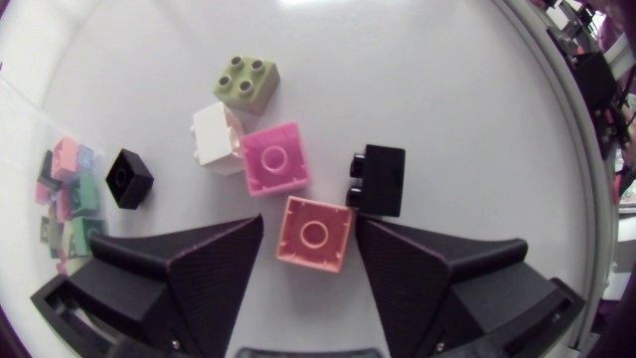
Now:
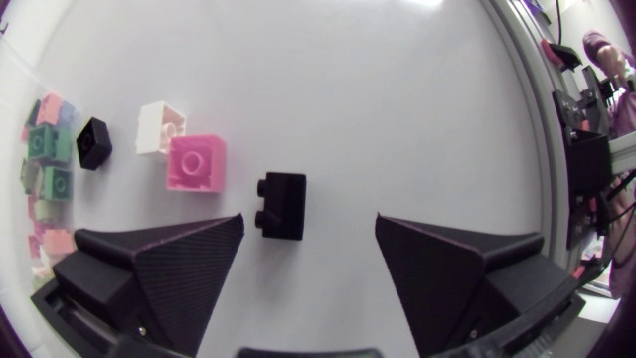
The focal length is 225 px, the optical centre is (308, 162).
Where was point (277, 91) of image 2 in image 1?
[333, 77]
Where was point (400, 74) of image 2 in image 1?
[430, 42]
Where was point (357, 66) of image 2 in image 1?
[393, 42]
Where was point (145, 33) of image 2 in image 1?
[159, 57]
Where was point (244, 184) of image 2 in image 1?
[331, 171]
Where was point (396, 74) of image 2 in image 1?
[426, 43]
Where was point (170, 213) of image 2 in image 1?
hidden
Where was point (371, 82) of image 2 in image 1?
[410, 53]
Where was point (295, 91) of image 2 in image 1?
[350, 73]
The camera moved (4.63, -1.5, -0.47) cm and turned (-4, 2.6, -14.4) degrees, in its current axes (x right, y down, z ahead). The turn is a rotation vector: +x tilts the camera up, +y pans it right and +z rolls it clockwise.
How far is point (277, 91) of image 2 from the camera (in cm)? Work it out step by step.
In image 1: (333, 77)
Lens distortion: small
Without the rotation = (333, 77) rotated by (4, -2.6, 14.4) degrees = (346, 67)
Disparity in x = 346 - 277 = 69 px
Pixels from centre = 346 - 308 = 38 px
Depth = (focal length * move right - pixels from centre * move ahead) / disparity = (225 * 4.63 - 38 * (-0.47)) / 69 = (1041.75 - (-17.86)) / 69 = 1059.61 / 69 = 15.4 cm
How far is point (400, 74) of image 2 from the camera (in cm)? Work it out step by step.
In image 1: (430, 42)
Lens distortion: too large to triangulate
Depth ≈ 14.9 cm
